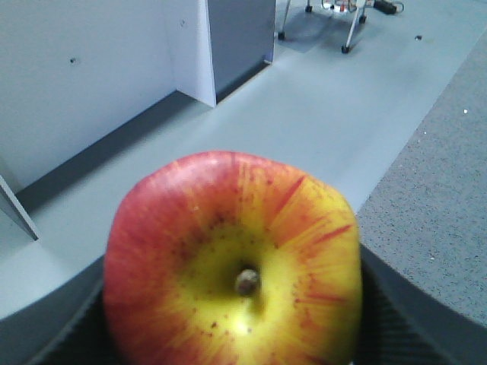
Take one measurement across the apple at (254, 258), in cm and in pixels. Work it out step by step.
Real size ≈ 6.4 cm
Endpoints: (105, 258), (360, 258)
Size in pixels = 360 - 105 = 255 px
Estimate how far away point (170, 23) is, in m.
2.055
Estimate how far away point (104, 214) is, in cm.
168.6
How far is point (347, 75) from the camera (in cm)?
221.0
